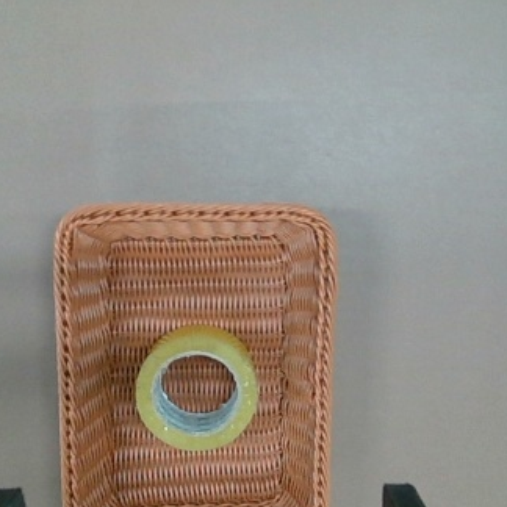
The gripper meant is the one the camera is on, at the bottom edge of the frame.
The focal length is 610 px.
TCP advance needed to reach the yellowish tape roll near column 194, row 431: 392 millimetres
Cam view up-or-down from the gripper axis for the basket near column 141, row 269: up
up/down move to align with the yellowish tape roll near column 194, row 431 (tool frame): down 131 millimetres
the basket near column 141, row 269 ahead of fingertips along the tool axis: 415 millimetres
